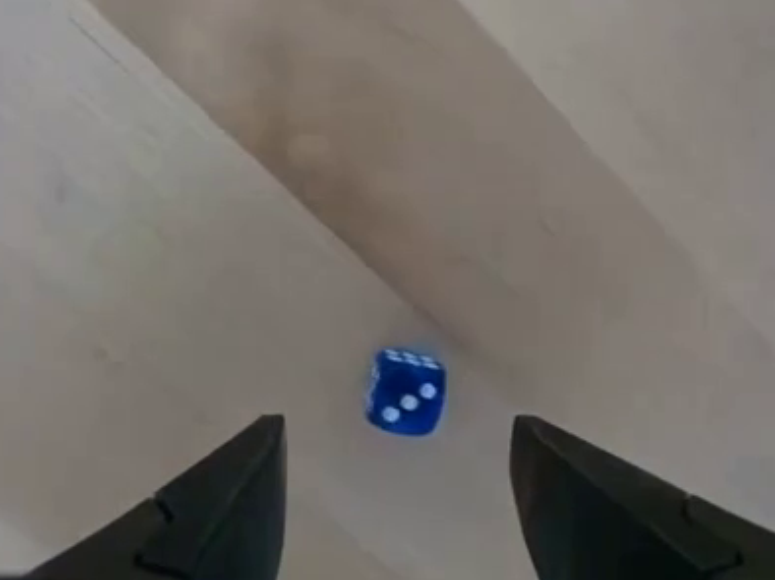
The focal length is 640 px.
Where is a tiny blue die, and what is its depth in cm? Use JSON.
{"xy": [406, 394], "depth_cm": 12.9}
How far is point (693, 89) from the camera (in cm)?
12.5
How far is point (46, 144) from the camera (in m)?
0.120
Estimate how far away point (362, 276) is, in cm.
12.9
